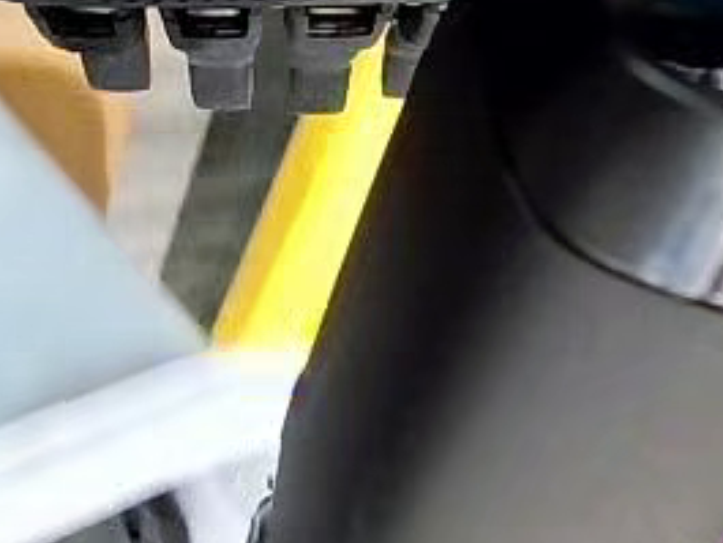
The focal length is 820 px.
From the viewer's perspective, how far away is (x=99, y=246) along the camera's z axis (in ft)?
1.019

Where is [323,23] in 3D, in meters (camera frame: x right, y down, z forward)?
(-0.007, -0.043, 0.141)

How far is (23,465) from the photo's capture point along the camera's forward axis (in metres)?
0.231

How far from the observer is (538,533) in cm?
6.6

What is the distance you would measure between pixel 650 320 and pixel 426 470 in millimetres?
21

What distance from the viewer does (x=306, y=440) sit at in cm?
7.5

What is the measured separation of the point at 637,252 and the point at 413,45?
108 mm

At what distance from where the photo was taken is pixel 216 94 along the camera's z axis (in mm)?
178

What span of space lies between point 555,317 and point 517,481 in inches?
0.56

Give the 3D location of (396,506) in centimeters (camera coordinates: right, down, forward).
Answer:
(0.3, 1.8, 6.8)

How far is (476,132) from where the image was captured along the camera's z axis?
5.6cm

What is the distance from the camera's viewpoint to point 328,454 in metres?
0.072

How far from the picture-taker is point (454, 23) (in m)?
0.061

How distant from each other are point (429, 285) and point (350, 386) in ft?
0.043

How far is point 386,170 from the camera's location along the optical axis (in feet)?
0.219

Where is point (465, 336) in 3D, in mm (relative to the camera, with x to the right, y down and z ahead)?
(7, 5, 60)

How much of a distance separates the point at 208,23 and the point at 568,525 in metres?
0.105
